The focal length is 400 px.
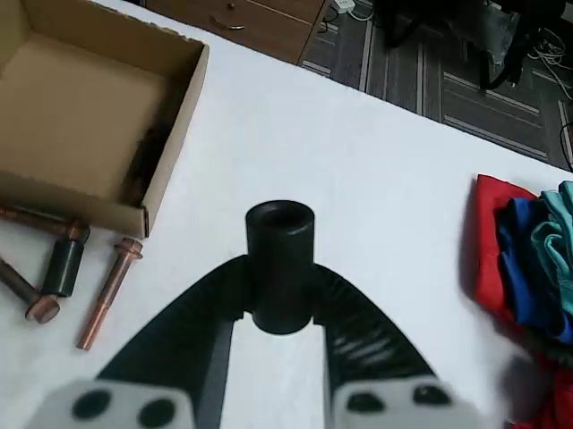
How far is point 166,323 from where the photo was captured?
0.102 metres

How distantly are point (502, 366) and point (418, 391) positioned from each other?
1.013 feet

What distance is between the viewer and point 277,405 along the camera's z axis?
0.275 m

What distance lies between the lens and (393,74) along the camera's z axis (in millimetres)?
1571

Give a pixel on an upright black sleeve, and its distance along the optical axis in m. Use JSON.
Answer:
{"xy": [279, 242], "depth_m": 0.114}

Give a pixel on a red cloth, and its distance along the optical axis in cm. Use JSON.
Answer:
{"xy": [494, 251], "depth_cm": 36.3}

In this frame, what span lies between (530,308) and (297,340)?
7.54 inches

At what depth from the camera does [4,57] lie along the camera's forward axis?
0.310 meters

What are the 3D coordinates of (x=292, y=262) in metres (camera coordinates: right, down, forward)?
(-0.001, 0.014, 0.119)

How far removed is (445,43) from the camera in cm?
177.3

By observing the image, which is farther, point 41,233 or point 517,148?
point 517,148

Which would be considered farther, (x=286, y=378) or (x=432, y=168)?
(x=432, y=168)

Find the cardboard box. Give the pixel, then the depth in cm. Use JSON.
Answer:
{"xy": [90, 208], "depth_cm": 26.1}

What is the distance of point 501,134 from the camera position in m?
1.620

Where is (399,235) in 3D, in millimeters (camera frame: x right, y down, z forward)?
(95, 19, 364)

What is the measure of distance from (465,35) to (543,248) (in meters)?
1.802

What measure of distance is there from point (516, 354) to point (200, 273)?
27.2cm

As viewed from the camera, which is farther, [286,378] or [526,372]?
[526,372]

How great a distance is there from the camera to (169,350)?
9.2cm

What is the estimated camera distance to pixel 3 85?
31.0 cm
